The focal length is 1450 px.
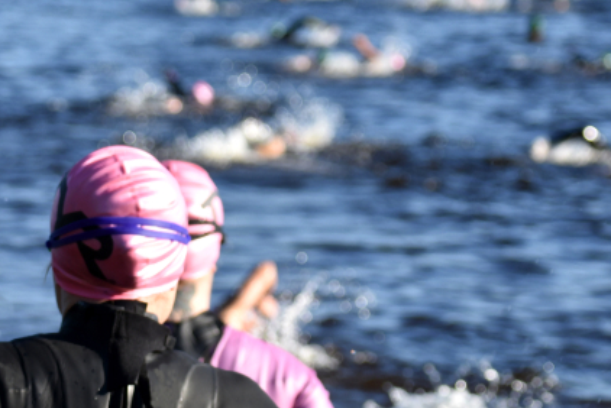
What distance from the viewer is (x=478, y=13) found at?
41.2 metres

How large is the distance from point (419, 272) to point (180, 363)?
1058cm

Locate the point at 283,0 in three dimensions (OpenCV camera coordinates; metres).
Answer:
(-0.69, -6.00, 43.58)

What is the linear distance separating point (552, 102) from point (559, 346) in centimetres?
1374

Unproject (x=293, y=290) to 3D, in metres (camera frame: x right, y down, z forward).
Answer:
(-0.10, 0.72, 12.13)

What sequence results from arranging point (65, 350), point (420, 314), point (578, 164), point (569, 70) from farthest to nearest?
1. point (569, 70)
2. point (578, 164)
3. point (420, 314)
4. point (65, 350)

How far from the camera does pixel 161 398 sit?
2.46 metres

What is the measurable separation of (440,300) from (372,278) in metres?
0.83

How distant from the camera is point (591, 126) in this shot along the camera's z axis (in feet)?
64.7

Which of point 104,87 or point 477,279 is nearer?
point 477,279

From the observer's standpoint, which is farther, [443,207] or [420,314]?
[443,207]

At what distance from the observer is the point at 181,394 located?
8.11 feet

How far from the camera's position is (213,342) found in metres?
3.80

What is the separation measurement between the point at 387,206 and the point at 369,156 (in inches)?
103

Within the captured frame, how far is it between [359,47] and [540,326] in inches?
638

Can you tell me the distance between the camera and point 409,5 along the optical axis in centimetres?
4341

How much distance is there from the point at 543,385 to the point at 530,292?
2.63 m

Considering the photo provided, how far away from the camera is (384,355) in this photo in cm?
1044

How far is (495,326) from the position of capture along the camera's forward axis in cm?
1131

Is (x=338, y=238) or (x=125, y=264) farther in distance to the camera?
(x=338, y=238)

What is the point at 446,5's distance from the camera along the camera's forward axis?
43478 mm

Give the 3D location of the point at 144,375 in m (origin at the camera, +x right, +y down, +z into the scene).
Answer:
(-0.28, 0.29, 2.46)

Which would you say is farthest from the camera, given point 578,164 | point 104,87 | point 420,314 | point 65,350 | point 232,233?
point 104,87
